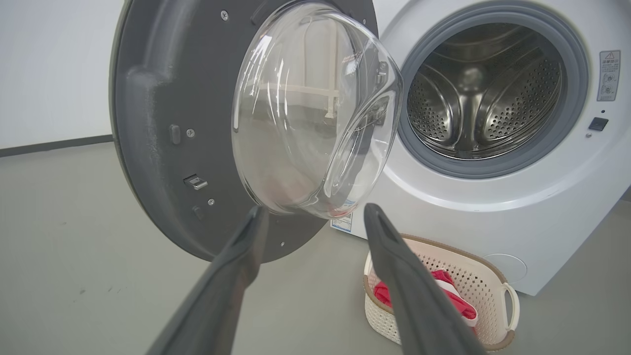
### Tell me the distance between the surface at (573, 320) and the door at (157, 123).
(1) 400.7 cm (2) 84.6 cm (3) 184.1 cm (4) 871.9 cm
2

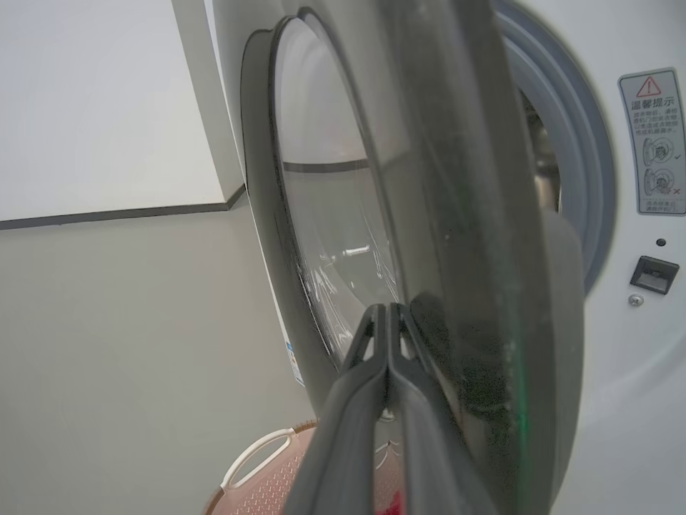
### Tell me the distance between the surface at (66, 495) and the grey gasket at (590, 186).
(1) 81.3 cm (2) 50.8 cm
1

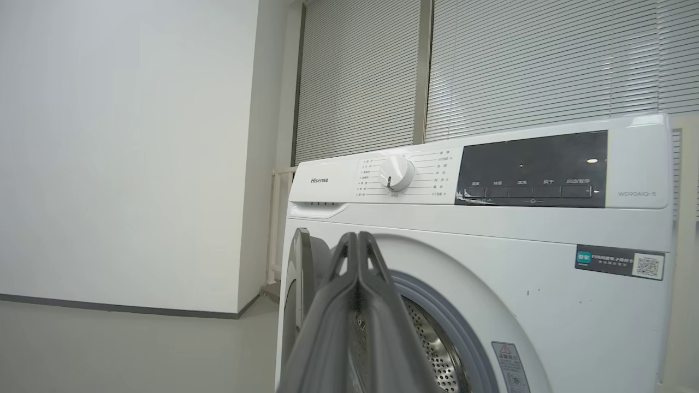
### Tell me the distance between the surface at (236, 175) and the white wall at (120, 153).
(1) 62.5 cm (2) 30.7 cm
1

